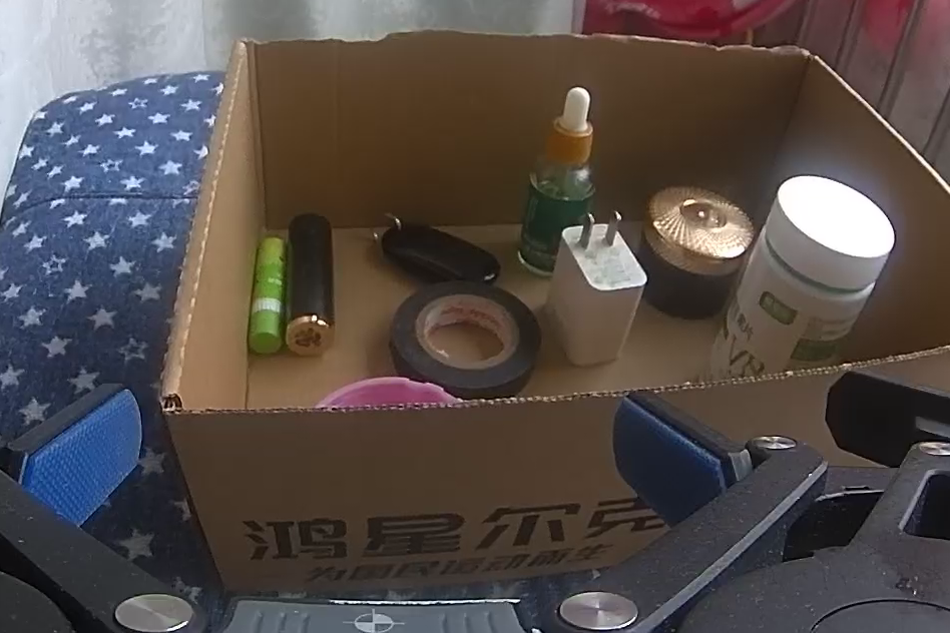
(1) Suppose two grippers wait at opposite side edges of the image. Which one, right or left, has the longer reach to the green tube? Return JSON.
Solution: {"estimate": "right"}
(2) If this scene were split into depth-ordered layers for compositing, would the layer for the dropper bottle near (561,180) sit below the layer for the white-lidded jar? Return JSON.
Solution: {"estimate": "yes"}
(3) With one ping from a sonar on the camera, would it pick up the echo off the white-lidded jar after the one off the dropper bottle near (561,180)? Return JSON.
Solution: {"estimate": "no"}
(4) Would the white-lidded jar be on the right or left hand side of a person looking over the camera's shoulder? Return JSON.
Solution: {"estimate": "right"}
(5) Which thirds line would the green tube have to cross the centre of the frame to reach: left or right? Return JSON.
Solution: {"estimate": "right"}
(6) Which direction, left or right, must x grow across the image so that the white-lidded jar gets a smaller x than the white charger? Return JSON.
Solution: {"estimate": "left"}
